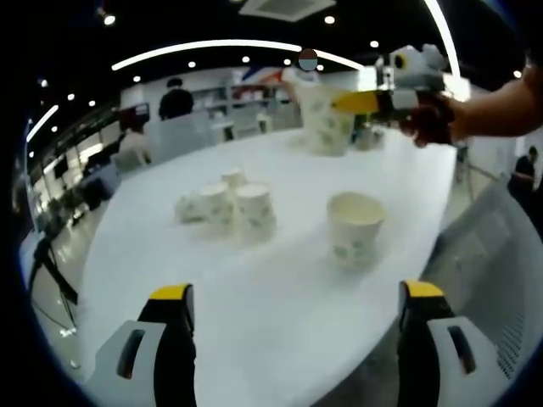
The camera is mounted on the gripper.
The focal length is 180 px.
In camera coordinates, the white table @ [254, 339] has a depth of 15 cm.
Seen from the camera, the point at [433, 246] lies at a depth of 24 cm.
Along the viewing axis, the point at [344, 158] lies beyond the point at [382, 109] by 50 cm.
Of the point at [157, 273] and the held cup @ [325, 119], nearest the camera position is the held cup @ [325, 119].
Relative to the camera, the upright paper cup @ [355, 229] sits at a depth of 18 cm.
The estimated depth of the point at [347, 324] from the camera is 16 cm.
